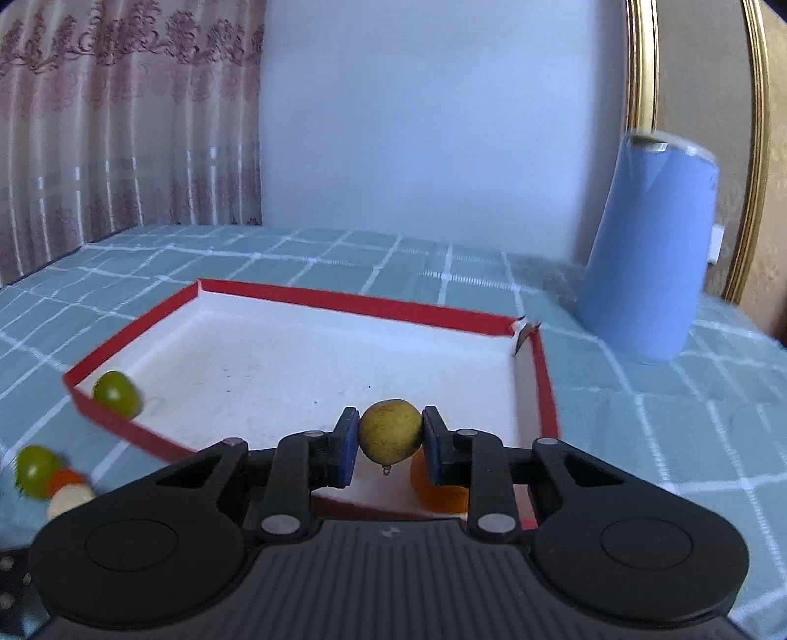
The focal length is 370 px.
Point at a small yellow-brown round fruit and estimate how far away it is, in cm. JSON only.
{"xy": [390, 436], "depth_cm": 11.7}
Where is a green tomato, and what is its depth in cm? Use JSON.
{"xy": [117, 392], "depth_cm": 19.2}
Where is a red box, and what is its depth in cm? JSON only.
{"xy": [344, 298], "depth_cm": 31.8}
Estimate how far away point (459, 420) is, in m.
0.235
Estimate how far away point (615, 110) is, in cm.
69.2
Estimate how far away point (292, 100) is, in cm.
108.6
